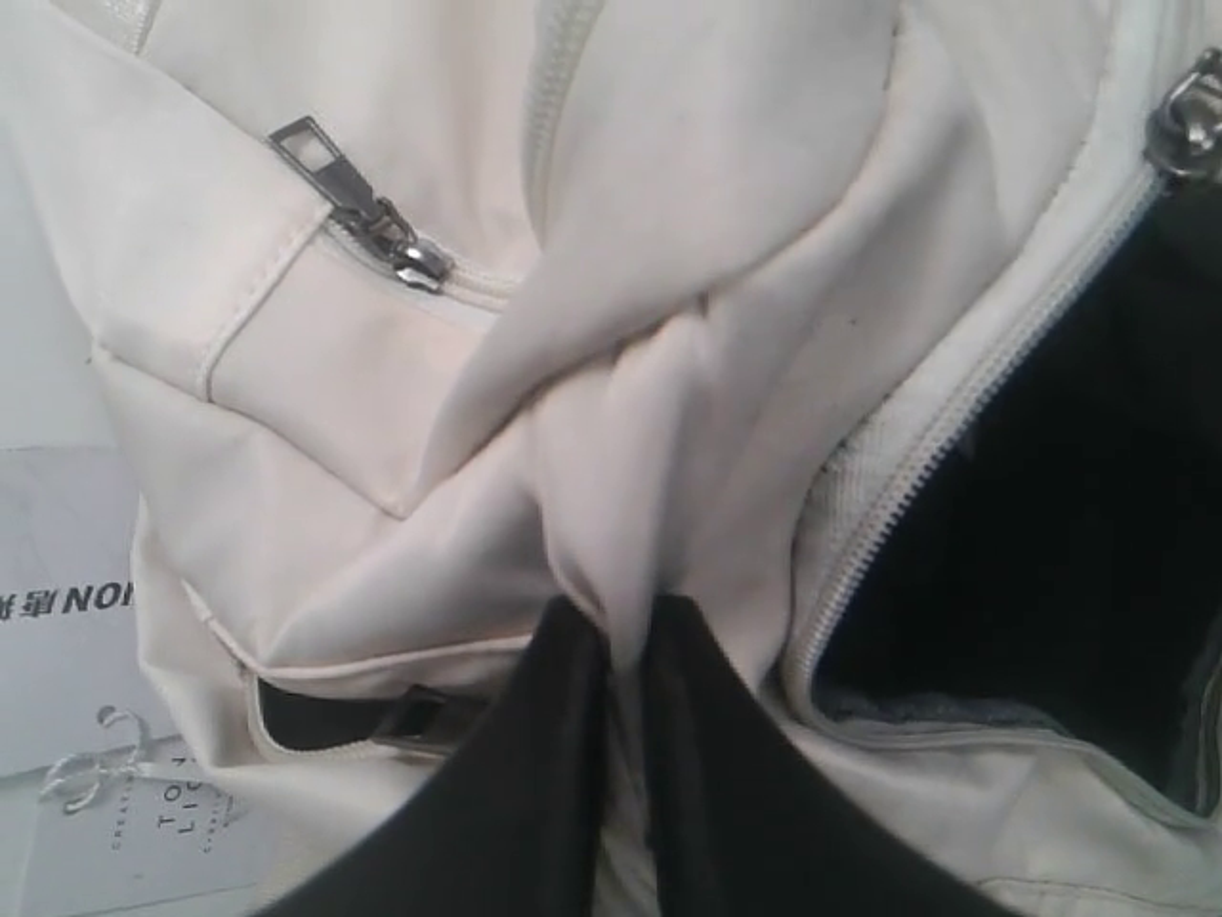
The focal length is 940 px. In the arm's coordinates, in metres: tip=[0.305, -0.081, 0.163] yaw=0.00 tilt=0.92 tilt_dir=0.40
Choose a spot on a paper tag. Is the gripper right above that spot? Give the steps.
Paper tag: pixel (155, 841)
Spot straight below the gripper: (490, 633)
Offset right in the picture ≈ 0.010 m, after correcting for the viewing angle (in raw pixels, the point is left of the landing spot)
Offset up in the picture ≈ -0.073 m
Picture right, in the arm's axes = (cos(yaw), sin(yaw)) = (cos(0.00), sin(0.00)) = (1.000, 0.000)
Picture up, in the arm's axes = (-sin(yaw), cos(yaw)) = (0.000, 1.000)
Move = offset right · picture right + offset up · picture up = 0.010 · (1.000, 0.000) + (-0.073) · (0.000, 1.000) = (0.010, -0.073) m
Target = tip + move = (0.305, -0.081) + (0.010, -0.073) = (0.315, -0.154) m
Length of the move = √(0.010² + (-0.073)²) = 0.074 m
Lined up (within 0.02 m)? 0.074 ≥ 0.02, so no
